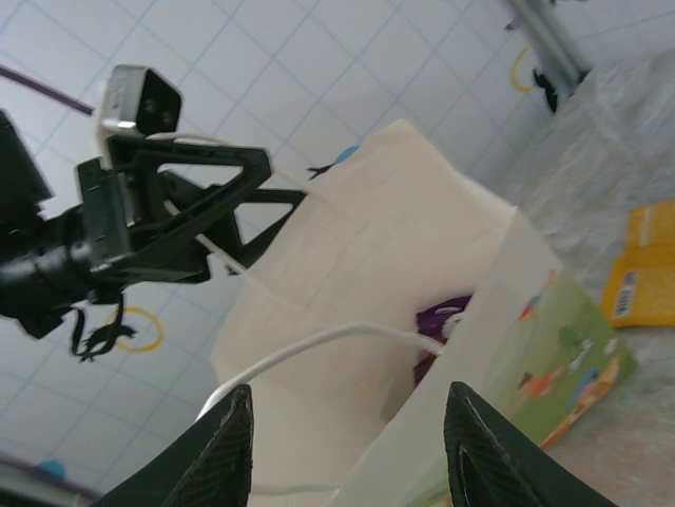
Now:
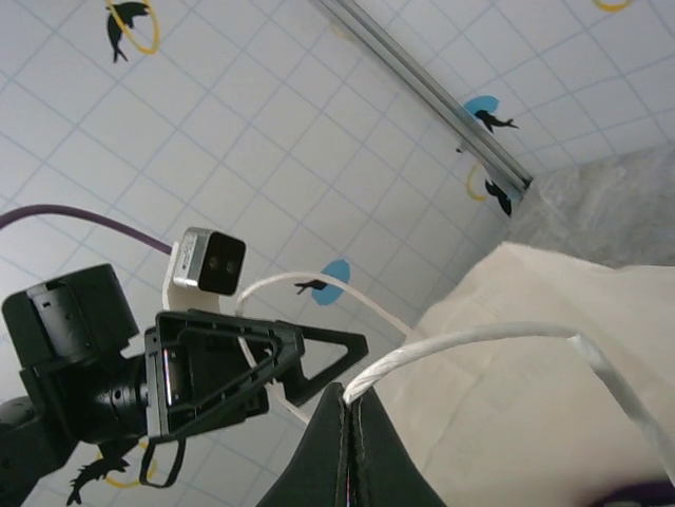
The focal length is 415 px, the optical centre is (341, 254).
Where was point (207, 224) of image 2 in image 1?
[213, 92]
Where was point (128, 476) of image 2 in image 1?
[136, 342]
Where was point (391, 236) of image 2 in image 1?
[418, 124]
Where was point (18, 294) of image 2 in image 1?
moved
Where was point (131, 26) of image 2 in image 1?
out of view
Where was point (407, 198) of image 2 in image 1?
[441, 81]
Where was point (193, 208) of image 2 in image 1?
[199, 72]
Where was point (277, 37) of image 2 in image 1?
out of view
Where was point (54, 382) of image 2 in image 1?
moved
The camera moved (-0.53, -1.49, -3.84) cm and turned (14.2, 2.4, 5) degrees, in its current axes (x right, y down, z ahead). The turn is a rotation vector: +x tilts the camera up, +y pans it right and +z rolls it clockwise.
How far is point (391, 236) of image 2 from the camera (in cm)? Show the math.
Same point in image 1: (418, 124)
Lens distortion: small
Without the rotation = (418, 124) rotated by (-14.2, -2.4, -5) degrees = (390, 226)
Shift in y = 226 - 236 = -10 px
Pixels from centre = 226 - 254 = -28 px
Depth = (focal length * move down - pixels from centre * move ahead) / shift = (415 * (-1.49) - (-28) * (-3.84)) / (-10) = (-618.35 - 107.52) / (-10) = -725.87 / (-10) = 72.6 cm
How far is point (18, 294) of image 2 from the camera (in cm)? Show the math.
Same point in image 1: it moved, so can't triangulate
Depth by eye: about 26.6 cm
